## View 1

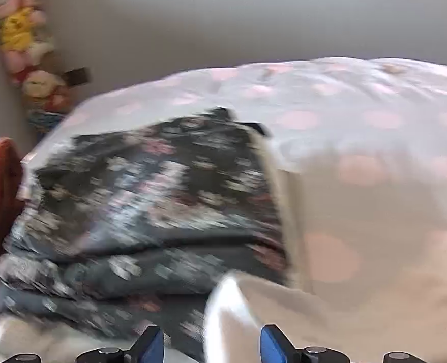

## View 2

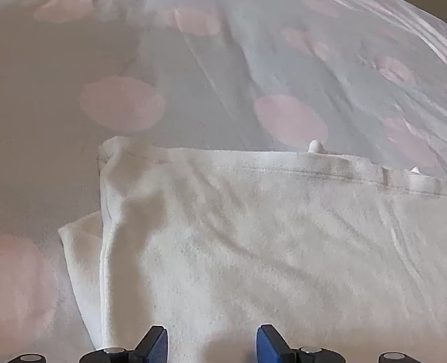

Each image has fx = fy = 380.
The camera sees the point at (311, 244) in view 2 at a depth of 0.24 metres.
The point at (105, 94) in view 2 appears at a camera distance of 0.30 metres.
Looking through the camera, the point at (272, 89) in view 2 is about 0.37 metres away.
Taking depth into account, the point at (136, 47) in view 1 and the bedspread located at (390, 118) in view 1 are 1.61 metres apart.
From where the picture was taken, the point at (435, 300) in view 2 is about 0.24 metres away.
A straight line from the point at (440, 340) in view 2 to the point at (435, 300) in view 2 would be 0.03 metres long.
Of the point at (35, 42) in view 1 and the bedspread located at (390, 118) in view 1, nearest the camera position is the bedspread located at (390, 118) in view 1.
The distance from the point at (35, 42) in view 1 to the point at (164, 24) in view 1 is 0.65 metres.
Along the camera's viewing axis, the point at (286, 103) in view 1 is 0.49 metres out.
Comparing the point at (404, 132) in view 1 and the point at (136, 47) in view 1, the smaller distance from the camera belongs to the point at (404, 132) in view 1.
